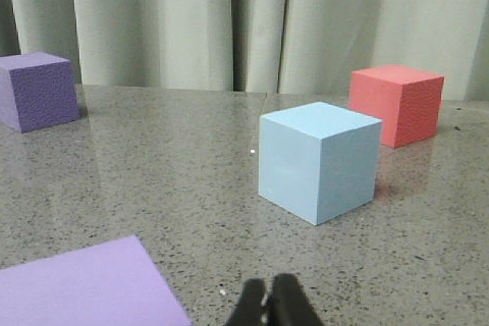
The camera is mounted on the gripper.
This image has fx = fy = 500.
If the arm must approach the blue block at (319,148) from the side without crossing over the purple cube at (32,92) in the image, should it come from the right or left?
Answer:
right
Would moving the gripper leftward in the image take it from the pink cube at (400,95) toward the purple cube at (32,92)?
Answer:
yes
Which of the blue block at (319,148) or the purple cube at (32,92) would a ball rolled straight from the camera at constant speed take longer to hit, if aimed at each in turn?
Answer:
the purple cube
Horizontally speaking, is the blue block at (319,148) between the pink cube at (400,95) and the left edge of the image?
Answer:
yes
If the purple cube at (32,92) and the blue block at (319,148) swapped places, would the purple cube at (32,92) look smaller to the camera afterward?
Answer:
no
